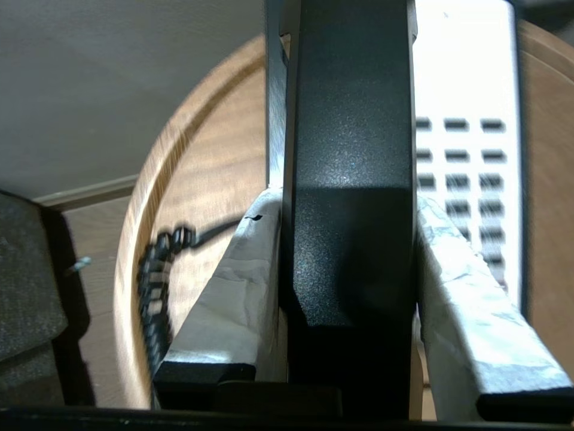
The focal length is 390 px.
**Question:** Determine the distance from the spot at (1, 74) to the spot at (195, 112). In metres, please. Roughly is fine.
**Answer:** 0.25 metres.

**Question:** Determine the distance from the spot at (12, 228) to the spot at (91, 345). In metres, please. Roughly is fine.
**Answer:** 0.31 metres.

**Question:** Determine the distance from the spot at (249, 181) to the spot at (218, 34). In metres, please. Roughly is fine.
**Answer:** 0.24 metres.

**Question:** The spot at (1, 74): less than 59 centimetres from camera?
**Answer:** Yep.

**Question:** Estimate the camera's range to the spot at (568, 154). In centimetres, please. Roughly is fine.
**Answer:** 27 centimetres.

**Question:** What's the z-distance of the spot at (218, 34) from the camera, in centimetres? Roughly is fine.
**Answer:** 42 centimetres.

